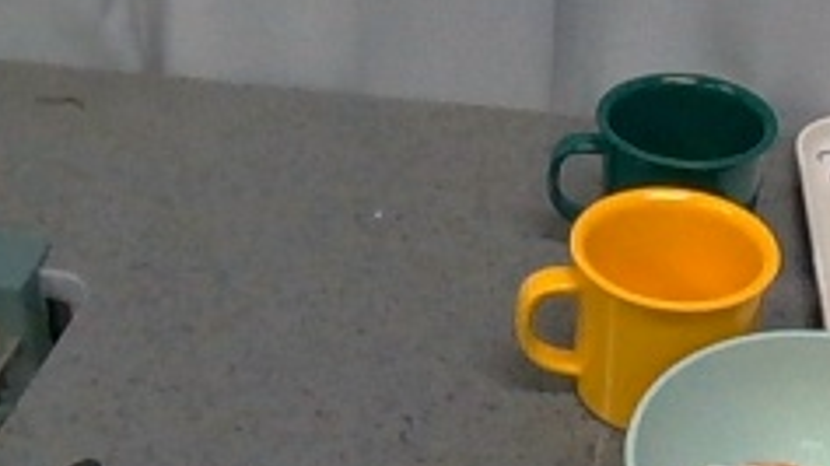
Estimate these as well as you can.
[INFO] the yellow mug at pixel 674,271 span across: 0.090m
